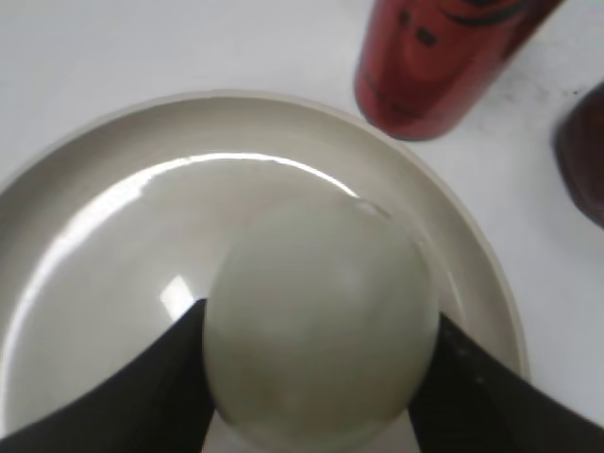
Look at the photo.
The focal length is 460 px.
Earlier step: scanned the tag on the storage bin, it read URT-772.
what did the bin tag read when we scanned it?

The bin tag read URT-772.

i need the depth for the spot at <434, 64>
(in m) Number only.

0.145

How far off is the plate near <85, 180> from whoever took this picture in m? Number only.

0.168

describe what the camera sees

A gripper with dark fingers holds a pale greenish rounded object over a beige plate, with a red can-like object and another dark red item nearby on a white surface.

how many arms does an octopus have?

eight

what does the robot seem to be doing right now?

picking or placing something at a plate

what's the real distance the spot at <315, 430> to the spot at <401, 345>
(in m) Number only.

0.023

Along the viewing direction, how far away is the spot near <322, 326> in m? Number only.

0.089

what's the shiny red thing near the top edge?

looks like a red can

